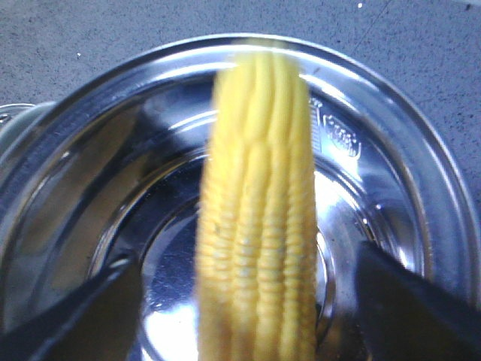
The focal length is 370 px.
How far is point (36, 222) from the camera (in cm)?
20.8
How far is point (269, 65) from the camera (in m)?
0.14
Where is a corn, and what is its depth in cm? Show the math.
Position in the image: (256, 250)
Edges: (201, 205), (314, 206)
Apparent size = sqrt((314 - 201)**2 + (206 - 205)**2) = 113 px
Actual size ~ 4.2 cm
Distance from the camera = focal length * actual size / apparent size = 370 * 4.2 / 113 = 13.8 cm
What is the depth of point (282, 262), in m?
0.13
